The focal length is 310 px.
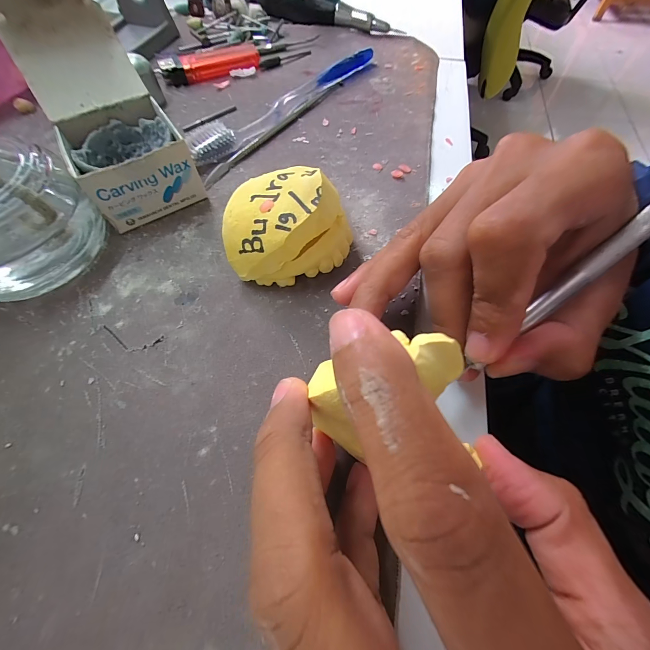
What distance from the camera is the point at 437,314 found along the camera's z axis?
0.12 meters

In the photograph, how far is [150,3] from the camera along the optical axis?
274 mm

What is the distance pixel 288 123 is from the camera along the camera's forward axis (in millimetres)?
223

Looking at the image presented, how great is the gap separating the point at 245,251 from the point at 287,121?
0.14 m

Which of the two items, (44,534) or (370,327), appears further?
(44,534)

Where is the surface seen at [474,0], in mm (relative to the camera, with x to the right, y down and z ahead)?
(420, -911, 874)

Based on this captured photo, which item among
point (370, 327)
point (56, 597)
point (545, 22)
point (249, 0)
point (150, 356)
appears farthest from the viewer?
point (545, 22)

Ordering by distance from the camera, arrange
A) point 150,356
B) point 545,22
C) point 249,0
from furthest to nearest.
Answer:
1. point 545,22
2. point 249,0
3. point 150,356

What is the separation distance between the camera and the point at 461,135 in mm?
219

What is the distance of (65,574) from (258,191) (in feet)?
0.52

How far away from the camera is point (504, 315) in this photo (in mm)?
97

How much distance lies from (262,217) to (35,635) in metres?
0.16

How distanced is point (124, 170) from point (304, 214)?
9.4cm

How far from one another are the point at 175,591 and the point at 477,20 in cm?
139.9

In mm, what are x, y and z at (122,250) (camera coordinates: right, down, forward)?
(-110, -41, 169)

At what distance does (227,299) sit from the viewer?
154 millimetres

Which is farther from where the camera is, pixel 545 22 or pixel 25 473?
pixel 545 22

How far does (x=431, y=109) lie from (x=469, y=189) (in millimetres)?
161

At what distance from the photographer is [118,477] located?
0.12 m

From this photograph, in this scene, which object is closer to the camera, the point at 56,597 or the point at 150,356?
the point at 56,597

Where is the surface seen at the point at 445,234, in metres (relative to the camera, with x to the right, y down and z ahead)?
(0.042, -0.031, 0.108)

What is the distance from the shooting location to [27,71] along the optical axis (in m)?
0.16

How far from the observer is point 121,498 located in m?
0.11
